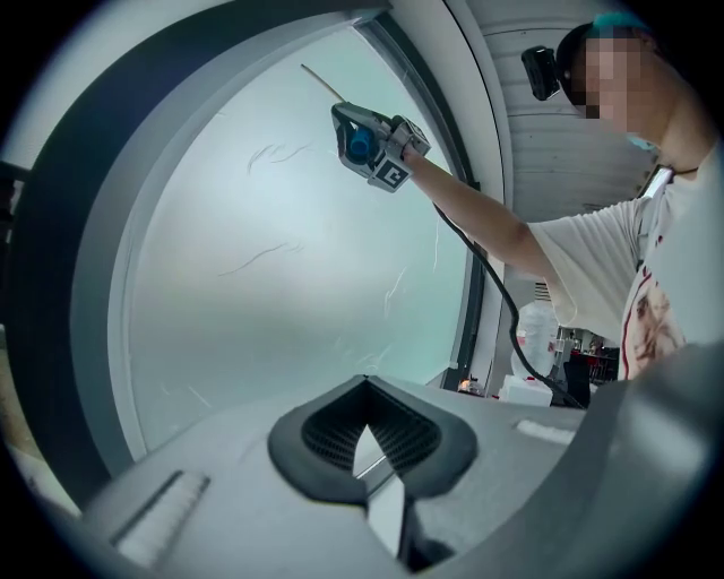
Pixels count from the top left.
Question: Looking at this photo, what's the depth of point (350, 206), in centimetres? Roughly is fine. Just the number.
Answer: 32

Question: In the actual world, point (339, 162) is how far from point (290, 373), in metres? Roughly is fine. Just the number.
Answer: 0.40

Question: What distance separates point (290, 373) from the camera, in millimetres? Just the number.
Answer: 253

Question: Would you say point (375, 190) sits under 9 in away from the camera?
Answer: No.

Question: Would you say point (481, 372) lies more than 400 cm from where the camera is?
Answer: No.

